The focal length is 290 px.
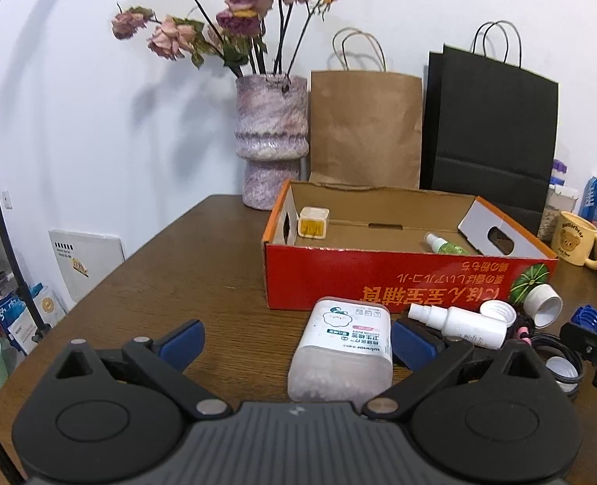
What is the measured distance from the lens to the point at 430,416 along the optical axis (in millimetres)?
52

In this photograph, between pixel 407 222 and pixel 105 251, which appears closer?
pixel 407 222

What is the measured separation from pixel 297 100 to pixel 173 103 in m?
0.324

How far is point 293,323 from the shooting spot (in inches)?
10.19

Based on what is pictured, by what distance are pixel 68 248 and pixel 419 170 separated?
111.5 centimetres

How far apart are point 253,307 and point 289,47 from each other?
49.8 centimetres

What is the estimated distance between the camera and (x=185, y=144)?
2.009 feet

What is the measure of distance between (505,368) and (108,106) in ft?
2.857

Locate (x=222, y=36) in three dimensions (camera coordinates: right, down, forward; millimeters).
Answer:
(-130, -355, 398)

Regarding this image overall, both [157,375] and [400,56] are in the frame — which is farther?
[400,56]

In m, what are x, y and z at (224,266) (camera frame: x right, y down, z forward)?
(-0.089, 0.029, 0.347)

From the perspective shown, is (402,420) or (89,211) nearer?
(402,420)

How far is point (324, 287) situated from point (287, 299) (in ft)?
0.121

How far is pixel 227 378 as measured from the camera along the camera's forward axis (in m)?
0.198

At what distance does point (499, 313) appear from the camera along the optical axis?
0.235 meters

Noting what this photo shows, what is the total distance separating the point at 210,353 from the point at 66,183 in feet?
2.926

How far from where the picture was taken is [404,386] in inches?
2.60

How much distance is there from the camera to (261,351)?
0.226m

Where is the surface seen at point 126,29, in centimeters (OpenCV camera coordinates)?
(-31.0, -38.9, 35.3)

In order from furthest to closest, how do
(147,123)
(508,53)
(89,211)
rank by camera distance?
(89,211), (147,123), (508,53)

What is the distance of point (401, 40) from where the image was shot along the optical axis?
1.460 ft

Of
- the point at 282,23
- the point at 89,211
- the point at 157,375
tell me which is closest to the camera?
the point at 157,375

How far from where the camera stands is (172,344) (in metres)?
0.102
